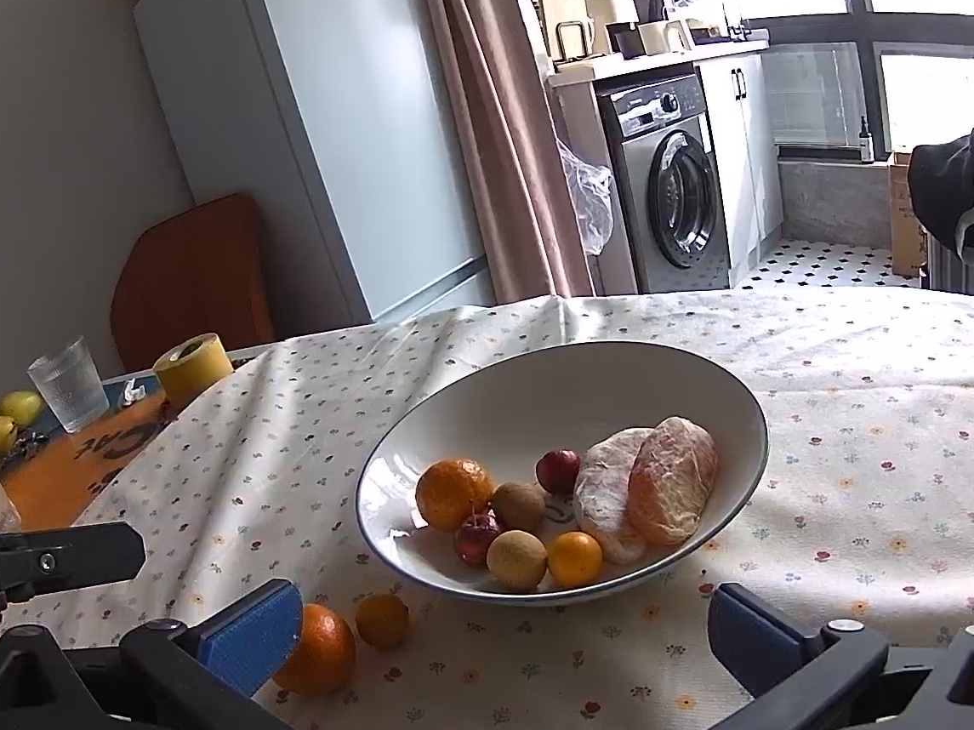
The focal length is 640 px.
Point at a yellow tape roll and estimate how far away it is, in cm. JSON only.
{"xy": [197, 362], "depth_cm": 59.0}
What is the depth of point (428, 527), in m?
0.320
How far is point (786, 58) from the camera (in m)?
2.198
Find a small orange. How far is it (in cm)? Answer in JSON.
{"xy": [321, 665], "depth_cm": 24.6}
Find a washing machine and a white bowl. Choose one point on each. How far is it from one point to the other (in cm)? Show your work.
Washing machine: at (661, 146), depth ≈ 168.7 cm
White bowl: at (566, 396), depth ≈ 38.2 cm
Offset in the image plane ≈ 92.3 cm
Depth offset = 168.7 − 38.2 = 130.5 cm
Total distance = √(offset in the image plane² + depth offset²) = √(92.3² + 130.5²) = 159.8 cm
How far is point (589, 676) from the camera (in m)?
0.238
